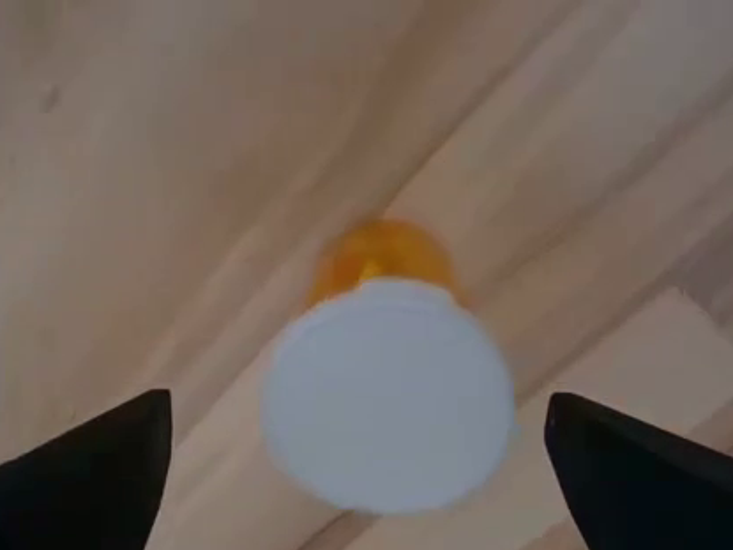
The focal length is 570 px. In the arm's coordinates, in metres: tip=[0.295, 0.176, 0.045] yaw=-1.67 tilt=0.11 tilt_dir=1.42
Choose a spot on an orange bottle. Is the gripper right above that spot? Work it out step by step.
Orange bottle: pixel (389, 382)
Where the gripper would land: (372, 424)
Offset right in the picture ≈ 0.002 m
Offset up in the picture ≈ 0.012 m
Picture right, in the arm's axes = (cos(yaw), sin(yaw)) = (cos(-1.67), sin(-1.67)) = (-0.099, -0.995)
Picture up, in the arm's axes = (-sin(yaw), cos(yaw)) = (0.995, -0.099)
Move = offset right × picture right + offset up × picture up = 0.002 × (-0.099, -0.995) + 0.012 × (0.995, -0.099) = (0.012, -0.003) m
Goal = tip + move = (0.295, 0.176) + (0.012, -0.003) = (0.307, 0.173) m
Distance to move = √(0.012² + (-0.003)²) = 0.012 m
Lined up (within 0.02 m)? 0.012 < 0.02, so yes
